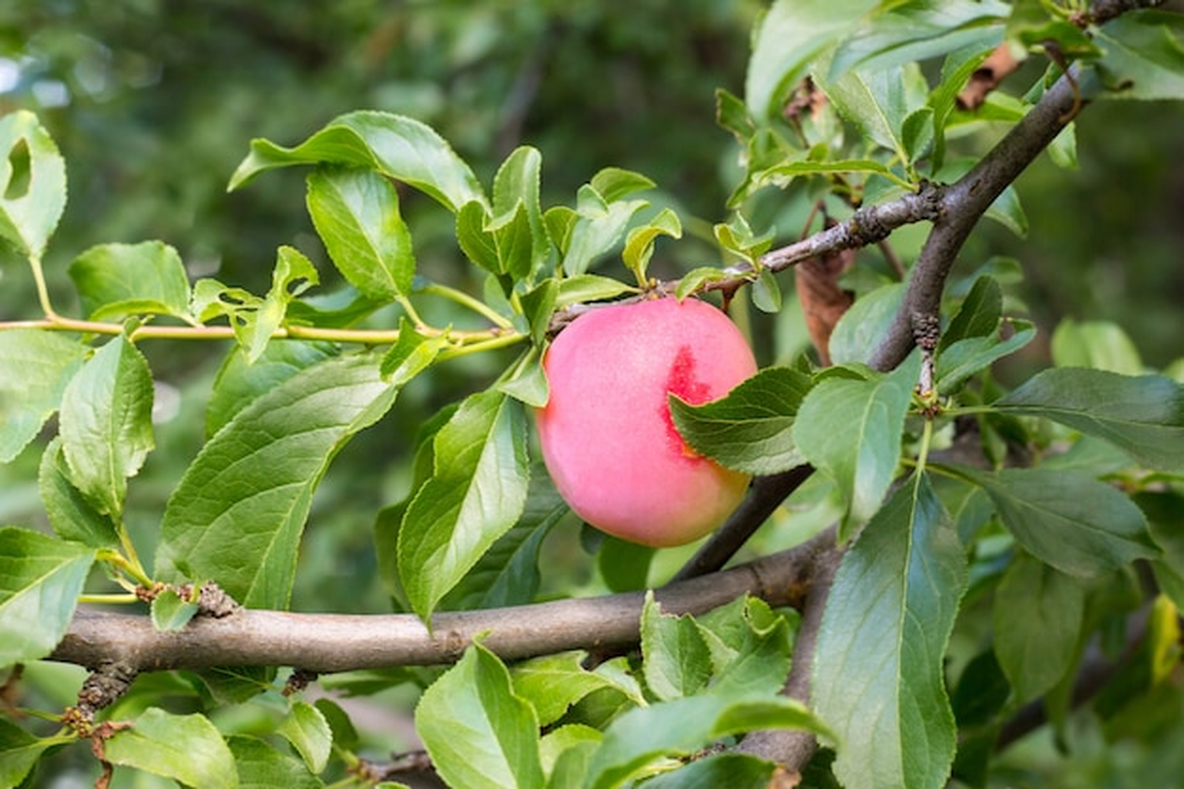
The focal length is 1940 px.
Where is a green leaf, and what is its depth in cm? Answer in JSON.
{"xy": [267, 481], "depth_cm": 39.5}
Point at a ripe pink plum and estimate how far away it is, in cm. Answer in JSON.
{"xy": [636, 419], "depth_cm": 39.3}
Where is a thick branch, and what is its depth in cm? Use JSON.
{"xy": [407, 629], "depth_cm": 38.9}
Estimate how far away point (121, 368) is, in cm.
38.6
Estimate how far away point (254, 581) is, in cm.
39.3
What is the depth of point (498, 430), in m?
0.397
